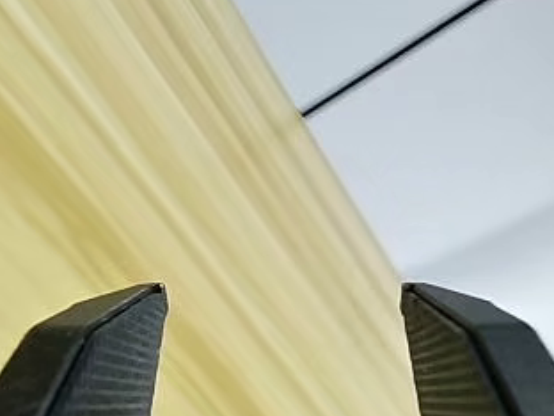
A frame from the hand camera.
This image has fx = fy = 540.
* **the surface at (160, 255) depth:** 318 mm
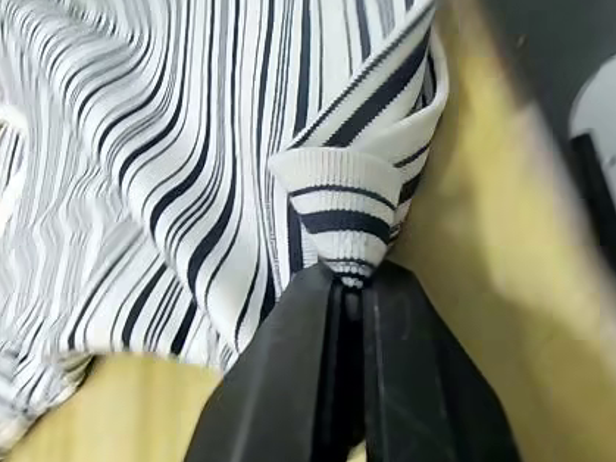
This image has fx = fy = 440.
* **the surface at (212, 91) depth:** 167 mm
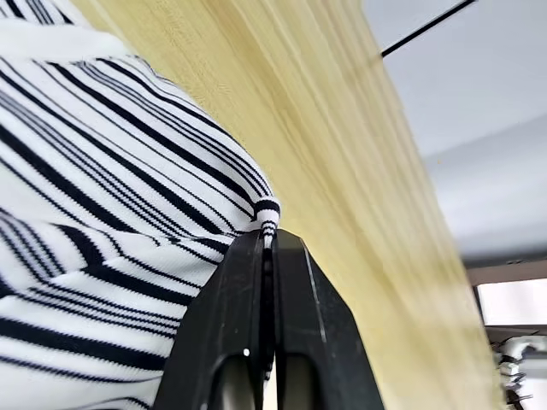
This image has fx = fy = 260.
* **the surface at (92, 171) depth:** 98 mm
